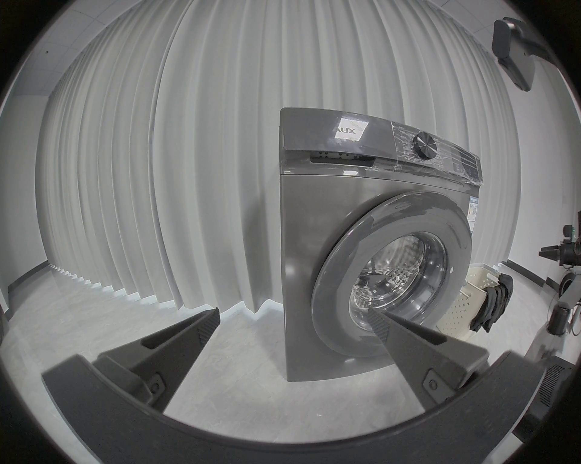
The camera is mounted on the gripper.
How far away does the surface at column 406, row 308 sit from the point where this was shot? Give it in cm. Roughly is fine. Estimated at 40 cm.
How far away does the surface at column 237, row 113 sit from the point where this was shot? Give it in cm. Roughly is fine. Estimated at 55 cm.
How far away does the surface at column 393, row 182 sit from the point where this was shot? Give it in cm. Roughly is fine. Estimated at 27 cm.
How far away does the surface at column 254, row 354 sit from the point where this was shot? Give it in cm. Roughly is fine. Estimated at 59 cm.
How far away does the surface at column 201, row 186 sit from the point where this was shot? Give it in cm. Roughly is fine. Estimated at 62 cm.
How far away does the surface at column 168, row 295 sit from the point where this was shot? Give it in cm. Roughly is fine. Estimated at 81 cm.
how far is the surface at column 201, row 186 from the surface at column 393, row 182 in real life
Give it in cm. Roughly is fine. ~70 cm
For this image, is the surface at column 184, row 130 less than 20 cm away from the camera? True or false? False.
